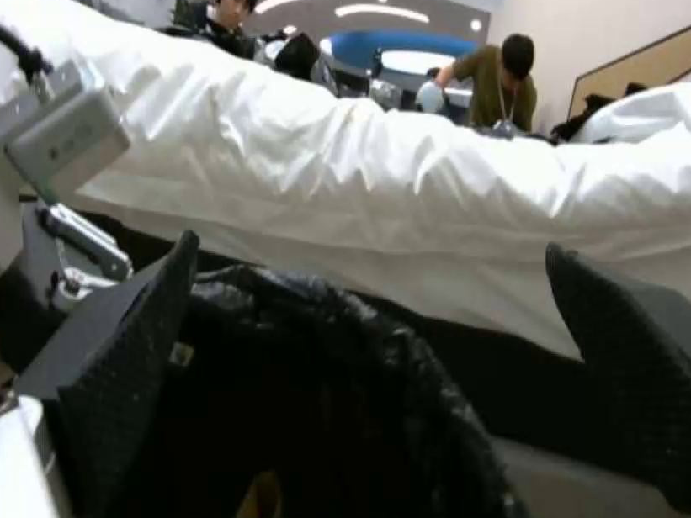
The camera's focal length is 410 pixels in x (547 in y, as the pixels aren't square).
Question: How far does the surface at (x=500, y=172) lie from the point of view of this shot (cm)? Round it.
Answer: 59 cm.

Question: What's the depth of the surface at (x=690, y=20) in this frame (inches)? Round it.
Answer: 59 in.

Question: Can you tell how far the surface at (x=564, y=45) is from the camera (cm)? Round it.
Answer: 251 cm.

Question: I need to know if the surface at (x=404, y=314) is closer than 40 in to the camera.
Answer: Yes.

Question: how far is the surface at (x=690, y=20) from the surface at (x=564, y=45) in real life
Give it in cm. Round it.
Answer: 106 cm.

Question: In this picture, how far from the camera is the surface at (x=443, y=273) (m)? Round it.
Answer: 0.62 m.

